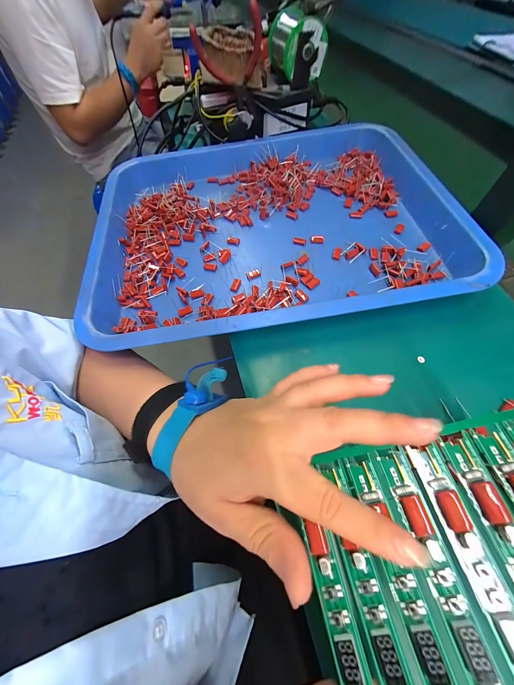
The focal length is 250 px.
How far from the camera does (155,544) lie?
0.199 m

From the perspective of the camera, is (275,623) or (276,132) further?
(276,132)

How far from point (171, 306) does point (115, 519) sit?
19.8cm

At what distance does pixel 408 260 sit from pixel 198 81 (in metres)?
0.414

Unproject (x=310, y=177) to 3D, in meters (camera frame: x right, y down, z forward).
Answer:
(0.079, -0.247, 0.368)

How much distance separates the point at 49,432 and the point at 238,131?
0.463 meters

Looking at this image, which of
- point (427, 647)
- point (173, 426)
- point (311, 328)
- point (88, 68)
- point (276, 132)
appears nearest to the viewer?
point (427, 647)

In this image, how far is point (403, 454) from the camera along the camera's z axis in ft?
0.455

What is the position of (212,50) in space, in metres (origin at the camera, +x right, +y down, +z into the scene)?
(-0.064, -0.416, 0.345)

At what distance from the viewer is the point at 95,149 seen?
2.554 feet

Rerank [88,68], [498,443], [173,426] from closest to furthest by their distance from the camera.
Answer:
[498,443]
[173,426]
[88,68]

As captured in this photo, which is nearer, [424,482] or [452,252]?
[424,482]

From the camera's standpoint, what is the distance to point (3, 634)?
12.1cm

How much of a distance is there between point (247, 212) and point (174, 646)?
16.62 inches

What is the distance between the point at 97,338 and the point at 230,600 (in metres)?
0.262

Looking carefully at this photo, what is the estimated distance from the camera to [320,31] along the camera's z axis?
1.136ft

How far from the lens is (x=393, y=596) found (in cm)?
12.0

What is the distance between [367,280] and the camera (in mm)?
290

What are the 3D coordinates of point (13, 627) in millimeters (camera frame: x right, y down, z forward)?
(-118, 137, 123)

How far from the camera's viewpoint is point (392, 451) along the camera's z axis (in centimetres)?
14.1

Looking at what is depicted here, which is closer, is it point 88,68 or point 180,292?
point 180,292

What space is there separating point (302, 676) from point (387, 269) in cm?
41.0

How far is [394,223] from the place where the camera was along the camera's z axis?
325 millimetres
